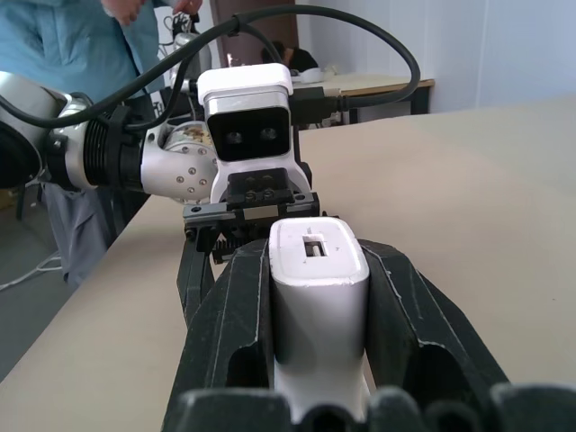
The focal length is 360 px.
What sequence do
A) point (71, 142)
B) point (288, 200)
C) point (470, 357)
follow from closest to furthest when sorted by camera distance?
point (470, 357), point (288, 200), point (71, 142)

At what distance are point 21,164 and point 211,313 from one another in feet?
0.820

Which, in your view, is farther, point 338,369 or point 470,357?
point 338,369

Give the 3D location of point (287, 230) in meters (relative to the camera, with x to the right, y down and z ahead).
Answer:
(0.001, 0.004, 0.092)

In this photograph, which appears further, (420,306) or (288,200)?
(288,200)

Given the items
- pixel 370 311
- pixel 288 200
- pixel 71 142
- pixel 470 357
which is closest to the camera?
pixel 470 357

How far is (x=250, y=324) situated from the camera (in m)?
0.061

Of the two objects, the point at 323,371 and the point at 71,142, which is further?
the point at 71,142

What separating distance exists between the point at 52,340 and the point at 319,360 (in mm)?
197

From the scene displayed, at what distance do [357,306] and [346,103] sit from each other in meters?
0.154

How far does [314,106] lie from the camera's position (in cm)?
19.4

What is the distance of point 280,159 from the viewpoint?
0.681 feet

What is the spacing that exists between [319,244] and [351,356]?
0.027 meters

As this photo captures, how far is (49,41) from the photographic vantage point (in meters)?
0.837

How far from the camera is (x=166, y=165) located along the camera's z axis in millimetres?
262

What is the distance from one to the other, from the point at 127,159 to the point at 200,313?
0.742 ft

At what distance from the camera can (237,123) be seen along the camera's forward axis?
17.1 centimetres

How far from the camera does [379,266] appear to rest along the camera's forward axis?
3.03 inches

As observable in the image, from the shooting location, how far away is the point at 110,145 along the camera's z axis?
9.94 inches

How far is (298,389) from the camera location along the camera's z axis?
8.6cm

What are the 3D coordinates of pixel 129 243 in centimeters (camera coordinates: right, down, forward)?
(-13.9, 2.5, 31.8)

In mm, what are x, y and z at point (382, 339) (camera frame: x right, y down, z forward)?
(20, 25, 70)
